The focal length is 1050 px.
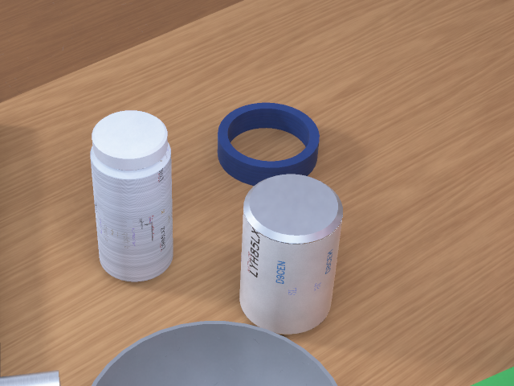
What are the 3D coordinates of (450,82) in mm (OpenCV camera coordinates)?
(199, -113, 1081)

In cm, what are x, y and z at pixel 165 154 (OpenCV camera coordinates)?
(-6.9, -2.9, 79.6)

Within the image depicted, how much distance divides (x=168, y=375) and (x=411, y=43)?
1.697 feet

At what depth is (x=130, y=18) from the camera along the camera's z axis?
263.5 centimetres

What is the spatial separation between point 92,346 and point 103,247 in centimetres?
8.1

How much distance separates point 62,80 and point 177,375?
1.312ft

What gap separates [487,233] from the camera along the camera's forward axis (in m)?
0.921

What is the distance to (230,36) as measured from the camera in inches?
44.33

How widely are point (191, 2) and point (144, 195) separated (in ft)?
6.465

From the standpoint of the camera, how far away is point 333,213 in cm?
77.3

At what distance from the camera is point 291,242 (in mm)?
754

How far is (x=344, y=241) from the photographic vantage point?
907mm

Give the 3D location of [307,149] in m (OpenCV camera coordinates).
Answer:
(0.046, -0.039, 0.957)

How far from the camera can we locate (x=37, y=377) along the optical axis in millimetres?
757

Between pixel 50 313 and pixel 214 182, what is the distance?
0.202 meters

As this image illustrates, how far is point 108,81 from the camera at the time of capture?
1059 mm

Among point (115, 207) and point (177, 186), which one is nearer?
point (115, 207)

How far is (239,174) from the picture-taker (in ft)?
3.125

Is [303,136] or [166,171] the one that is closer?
[166,171]

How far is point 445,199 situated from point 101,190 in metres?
0.326
